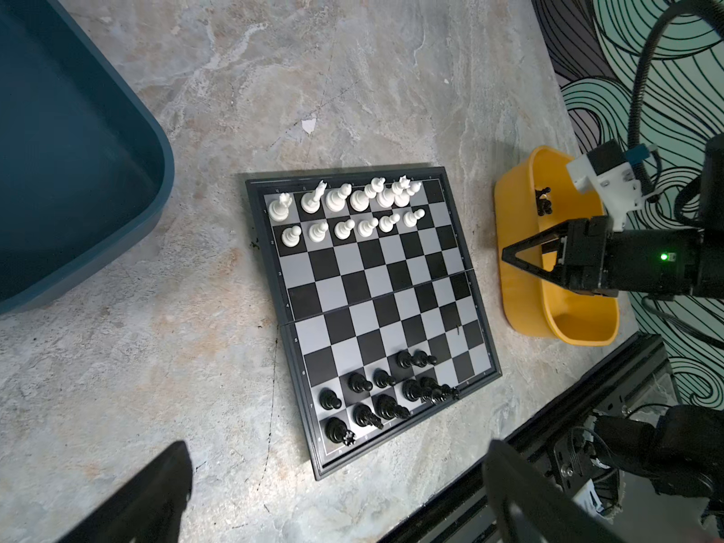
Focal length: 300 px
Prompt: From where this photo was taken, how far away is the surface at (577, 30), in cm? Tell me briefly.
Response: Seen from the camera, the surface at (577, 30) lies at a depth of 66 centimetres.

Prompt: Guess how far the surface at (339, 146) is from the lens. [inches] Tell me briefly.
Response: From the lens, the surface at (339, 146) is about 14 inches away.

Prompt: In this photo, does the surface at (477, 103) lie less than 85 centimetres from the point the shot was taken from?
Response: Yep

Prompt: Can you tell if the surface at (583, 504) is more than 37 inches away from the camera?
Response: Nope

